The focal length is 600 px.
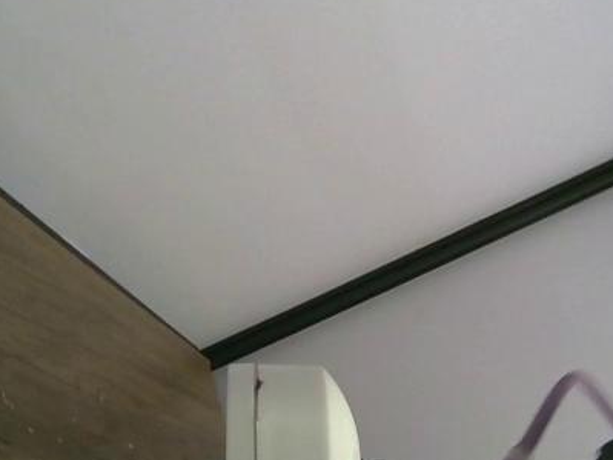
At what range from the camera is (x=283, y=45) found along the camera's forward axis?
59.0cm

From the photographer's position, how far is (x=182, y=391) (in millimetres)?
737

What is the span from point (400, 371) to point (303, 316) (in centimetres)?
17.0

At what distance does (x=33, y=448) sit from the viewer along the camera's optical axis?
422mm

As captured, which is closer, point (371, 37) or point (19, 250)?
point (19, 250)

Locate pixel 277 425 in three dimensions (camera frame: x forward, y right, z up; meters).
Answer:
(0.079, -0.004, -0.026)

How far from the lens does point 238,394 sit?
8.2cm

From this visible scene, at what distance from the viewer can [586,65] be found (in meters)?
0.742

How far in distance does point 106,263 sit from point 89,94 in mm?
237

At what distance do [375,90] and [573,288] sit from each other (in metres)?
0.413

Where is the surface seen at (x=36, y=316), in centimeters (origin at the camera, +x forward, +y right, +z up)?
(51.2, -23.5, -7.5)

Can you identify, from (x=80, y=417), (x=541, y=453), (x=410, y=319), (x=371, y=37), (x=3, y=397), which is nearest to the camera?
(x=3, y=397)

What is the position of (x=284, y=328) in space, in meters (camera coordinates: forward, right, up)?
(0.916, -0.034, -0.151)

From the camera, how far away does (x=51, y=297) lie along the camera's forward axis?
55.3 centimetres

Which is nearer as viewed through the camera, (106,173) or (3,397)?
(3,397)

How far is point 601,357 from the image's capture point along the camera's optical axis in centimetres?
77.5

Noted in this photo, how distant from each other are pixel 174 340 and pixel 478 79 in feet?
1.628

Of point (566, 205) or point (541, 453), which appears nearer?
point (541, 453)

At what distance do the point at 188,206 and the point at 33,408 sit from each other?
0.313m

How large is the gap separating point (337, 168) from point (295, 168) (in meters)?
0.054

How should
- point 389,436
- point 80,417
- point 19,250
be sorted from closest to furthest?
point 80,417, point 19,250, point 389,436

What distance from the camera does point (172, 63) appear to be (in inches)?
22.32

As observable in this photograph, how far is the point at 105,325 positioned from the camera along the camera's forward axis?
628 mm
